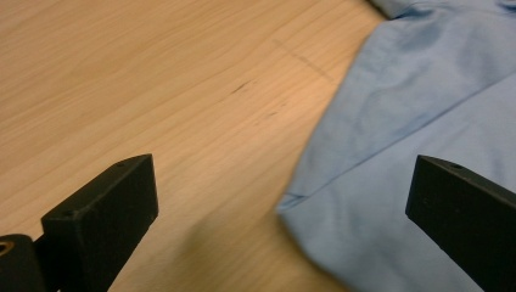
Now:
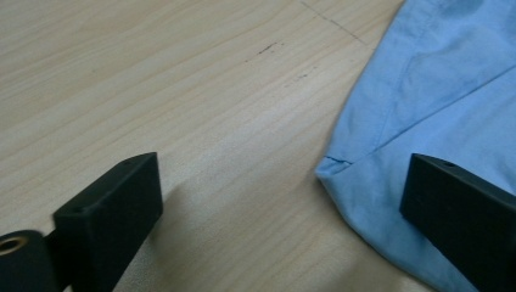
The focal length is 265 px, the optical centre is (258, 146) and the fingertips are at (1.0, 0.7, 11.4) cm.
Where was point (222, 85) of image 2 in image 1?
[198, 125]
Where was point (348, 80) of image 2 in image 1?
[313, 117]
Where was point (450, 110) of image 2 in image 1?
[404, 143]
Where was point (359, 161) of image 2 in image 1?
[315, 195]
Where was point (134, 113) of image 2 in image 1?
[118, 155]
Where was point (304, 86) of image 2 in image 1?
[273, 124]
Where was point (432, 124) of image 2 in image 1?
[386, 157]
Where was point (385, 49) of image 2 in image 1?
[348, 85]
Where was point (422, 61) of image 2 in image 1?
[380, 98]
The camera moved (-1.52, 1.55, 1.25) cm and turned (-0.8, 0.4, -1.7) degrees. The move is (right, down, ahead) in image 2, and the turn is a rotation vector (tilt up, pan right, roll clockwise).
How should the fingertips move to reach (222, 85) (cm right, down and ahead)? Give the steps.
Match in image 1: (198, 125)
Lens distortion: small
With the camera's turn undone = (198, 125) rotated by (0.8, -0.4, 1.7) degrees = (197, 119)
Shift in y = 119 - 85 = 34 px
Pixels from centre = 119 - 146 = -27 px
Depth = (focal length * move down - pixels from centre * move ahead) / shift = (265 * 1.55 - (-27) * 1.25) / 34 = (410.75 - (-33.75)) / 34 = 444.5 / 34 = 13.1 cm
Right of the camera = (x - centre x) * depth / focal length = (222 - 258) * 13.1 / 265 = -1.8 cm
Down from the camera = (y - centre y) * depth / focal length = (85 - 146) * 13.1 / 265 = -3.0 cm
Offset = (right, down, depth) - fingertips = (-1.8, -3.0, 13.1) - (1.0, 0.7, 11.4) = (-2.8, -3.7, 1.7) cm
Between the fingers? no
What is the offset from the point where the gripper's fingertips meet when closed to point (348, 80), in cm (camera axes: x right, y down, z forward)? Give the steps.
Match in image 1: (313, 117)
Lens distortion: small
With the camera's turn undone = (313, 117) rotated by (0.8, -0.4, 1.7) degrees = (312, 115)
Shift in x = 312 - 348 = -36 px
Pixels from centre = 312 - 258 = 54 px
Depth = (focal length * move right - pixels from centre * move ahead) / shift = (265 * (-1.52) - 54 * 1.25) / (-36) = (-402.8 - 67.5) / (-36) = -470.3 / (-36) = 13.1 cm
Right of the camera = (x - centre x) * depth / focal length = (348 - 258) * 13.1 / 265 = 4.4 cm
Down from the camera = (y - centre y) * depth / focal length = (80 - 146) * 13.1 / 265 = -3.3 cm
Offset = (right, down, depth) - fingertips = (4.4, -3.3, 13.1) - (1.0, 0.7, 11.4) = (3.4, -4.0, 1.7) cm
Between the fingers? no
